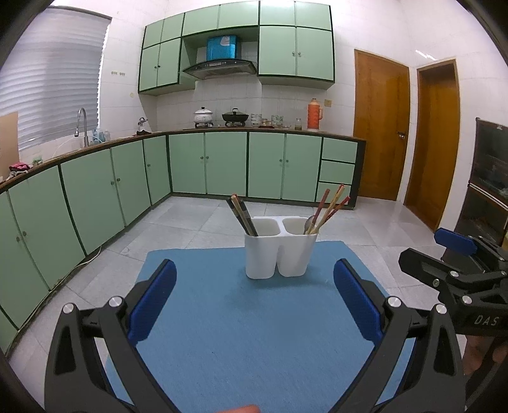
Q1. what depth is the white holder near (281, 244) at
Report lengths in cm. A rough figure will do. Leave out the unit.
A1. 37

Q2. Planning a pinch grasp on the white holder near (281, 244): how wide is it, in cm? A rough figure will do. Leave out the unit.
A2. 14

